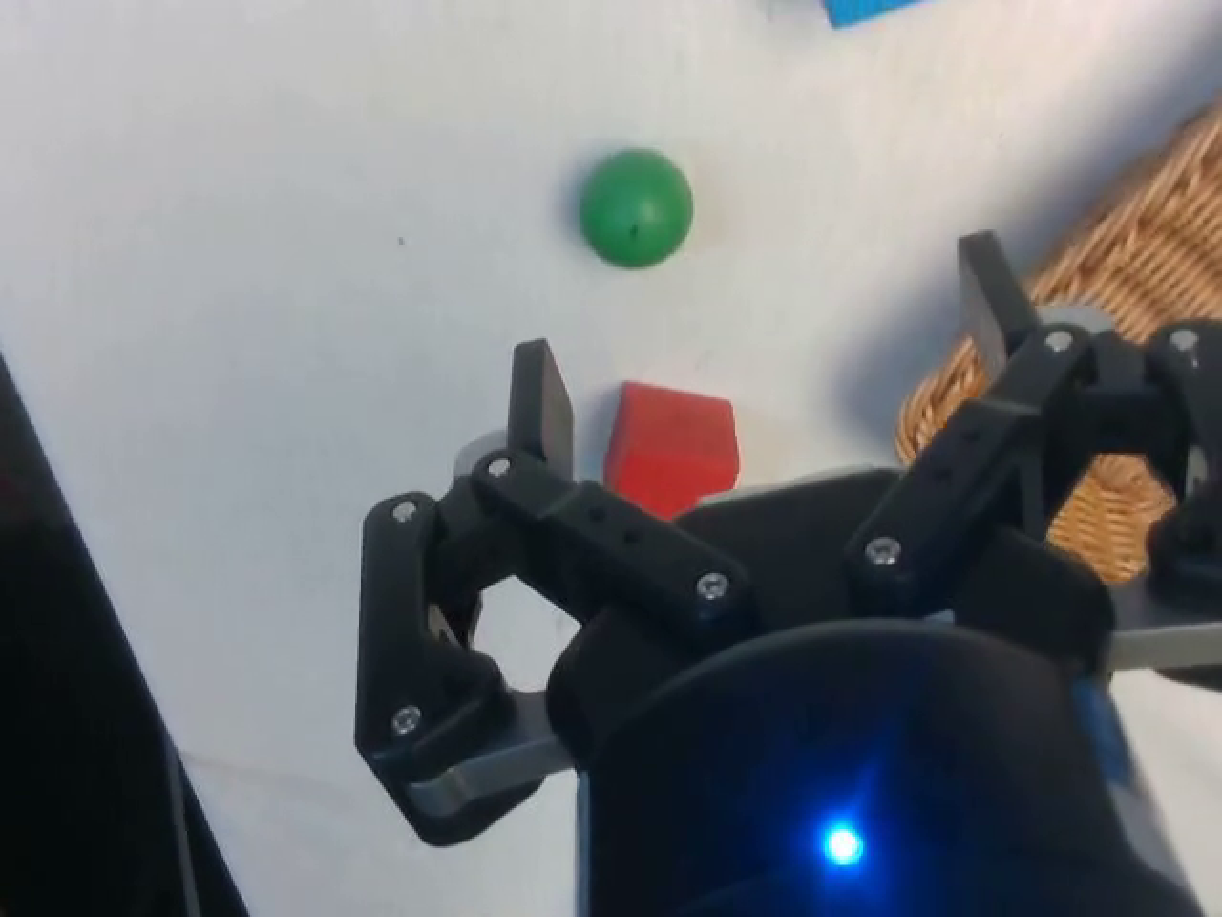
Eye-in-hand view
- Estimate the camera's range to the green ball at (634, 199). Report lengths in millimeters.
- 422 millimeters
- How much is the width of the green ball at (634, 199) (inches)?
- 1.6 inches
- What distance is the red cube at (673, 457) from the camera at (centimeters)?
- 47.8 centimeters
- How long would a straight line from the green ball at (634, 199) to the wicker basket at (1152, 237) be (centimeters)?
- 20.6 centimeters
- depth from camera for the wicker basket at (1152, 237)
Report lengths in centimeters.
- 45.9 centimeters
